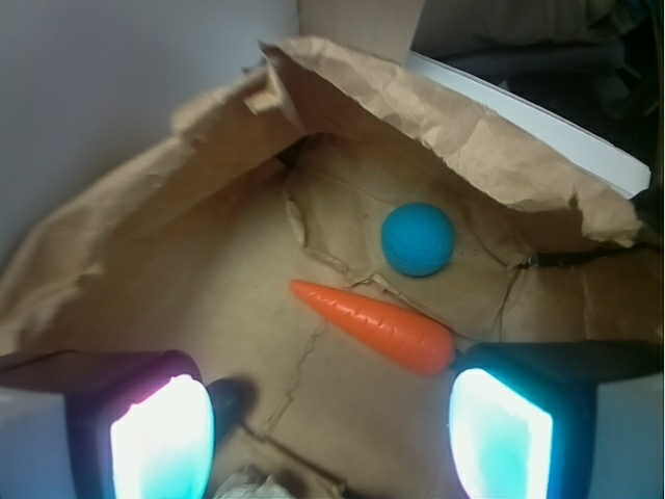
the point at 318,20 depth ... 7.5 in
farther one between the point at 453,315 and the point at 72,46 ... the point at 453,315
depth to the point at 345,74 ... 3.6 in
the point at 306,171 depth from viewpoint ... 8.1 in
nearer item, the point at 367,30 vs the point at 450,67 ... the point at 367,30
